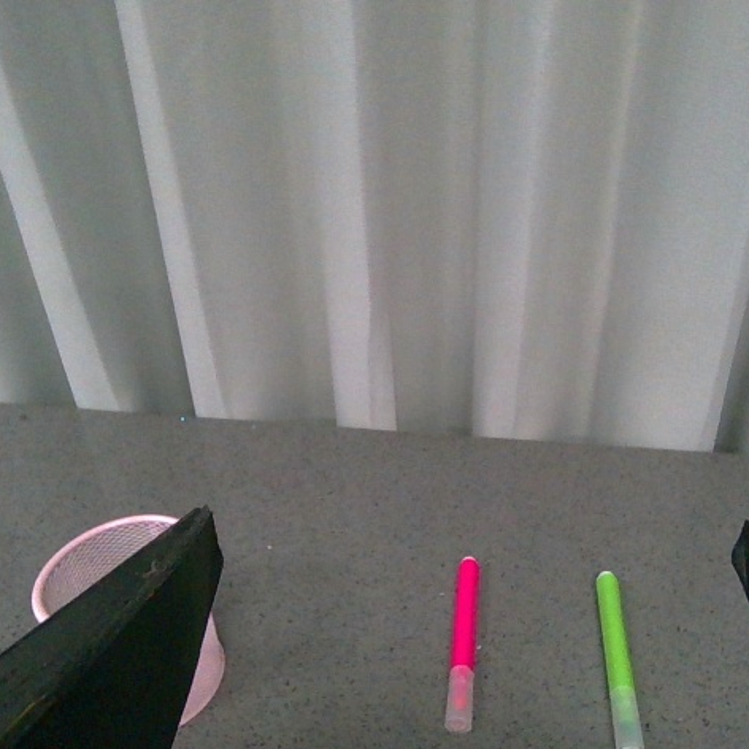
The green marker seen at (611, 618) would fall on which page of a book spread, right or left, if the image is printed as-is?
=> Right.
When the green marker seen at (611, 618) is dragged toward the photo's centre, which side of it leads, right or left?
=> Left.
